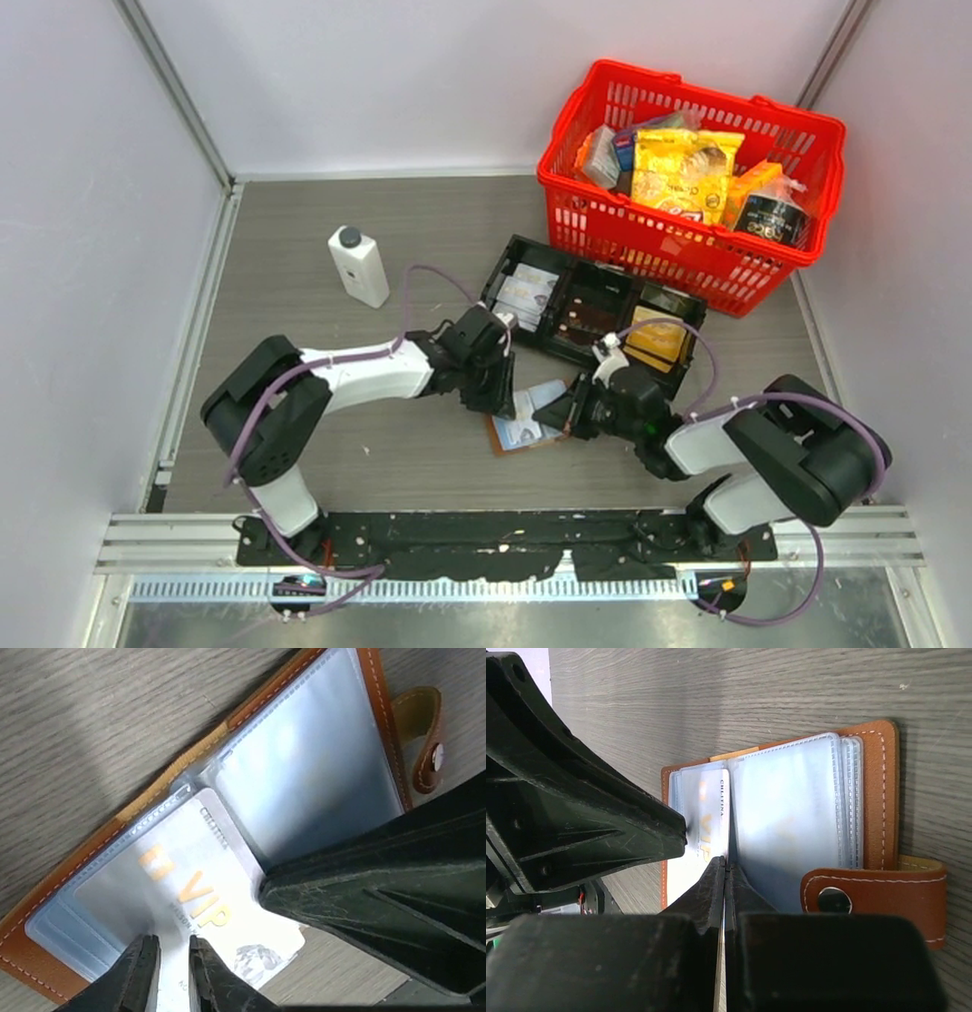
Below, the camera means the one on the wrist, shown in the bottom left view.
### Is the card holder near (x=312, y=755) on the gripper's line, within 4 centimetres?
No

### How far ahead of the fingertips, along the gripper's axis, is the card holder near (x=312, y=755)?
The forward distance from the fingertips along the approach axis to the card holder near (x=312, y=755) is 4.5 centimetres.

